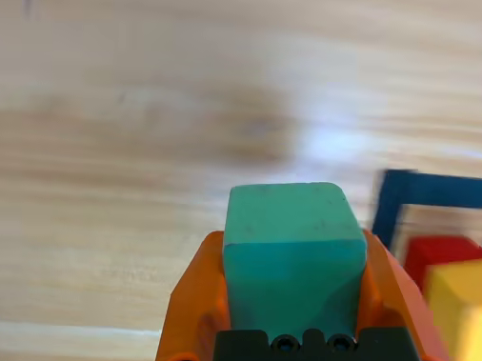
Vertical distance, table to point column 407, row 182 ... 0 millimetres
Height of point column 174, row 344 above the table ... 134 millimetres
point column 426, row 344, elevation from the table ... 140 millimetres
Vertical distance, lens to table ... 204 millimetres
